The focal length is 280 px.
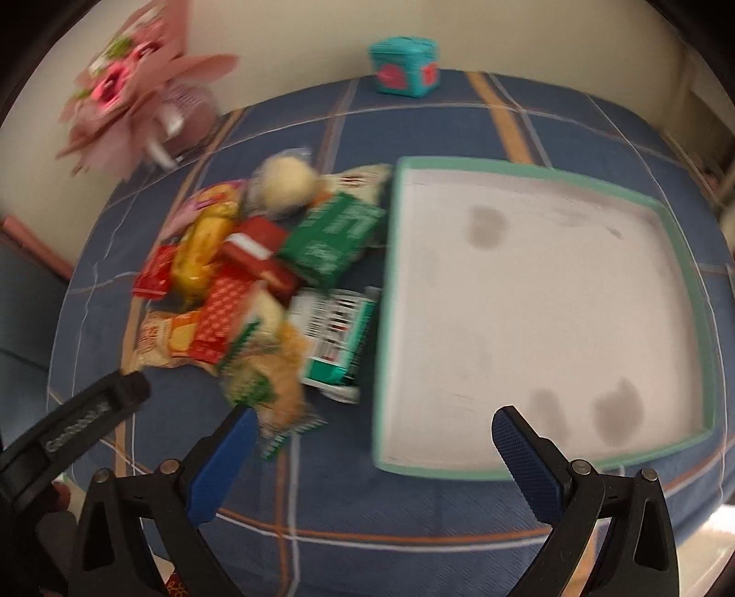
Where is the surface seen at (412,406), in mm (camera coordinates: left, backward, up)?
(-23, -159, -48)

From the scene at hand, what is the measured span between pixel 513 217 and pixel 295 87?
45.4 centimetres

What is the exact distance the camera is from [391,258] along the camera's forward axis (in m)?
0.188

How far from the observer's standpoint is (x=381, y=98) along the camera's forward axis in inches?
12.69

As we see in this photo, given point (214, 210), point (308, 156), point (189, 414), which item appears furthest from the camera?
point (308, 156)

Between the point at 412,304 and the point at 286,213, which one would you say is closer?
the point at 412,304

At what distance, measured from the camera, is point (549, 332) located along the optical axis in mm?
164

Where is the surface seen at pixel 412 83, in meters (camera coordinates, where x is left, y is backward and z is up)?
(-0.054, -0.276, 0.325)

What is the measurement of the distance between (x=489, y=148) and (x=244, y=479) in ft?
1.232

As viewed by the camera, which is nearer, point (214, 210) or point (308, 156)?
point (214, 210)

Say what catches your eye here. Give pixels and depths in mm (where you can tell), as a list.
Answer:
- green-and-tan packet [271, 391]: 149 mm
- flower bouquet [138, 87]
- teal box [404, 67]

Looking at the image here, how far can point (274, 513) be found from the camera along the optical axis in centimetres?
13.8

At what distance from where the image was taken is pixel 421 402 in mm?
159

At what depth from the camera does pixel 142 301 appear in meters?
0.221

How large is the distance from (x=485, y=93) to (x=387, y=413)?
0.490 metres

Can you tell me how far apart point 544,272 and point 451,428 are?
134mm

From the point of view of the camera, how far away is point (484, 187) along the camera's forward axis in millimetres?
213

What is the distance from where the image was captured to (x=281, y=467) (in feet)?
0.493
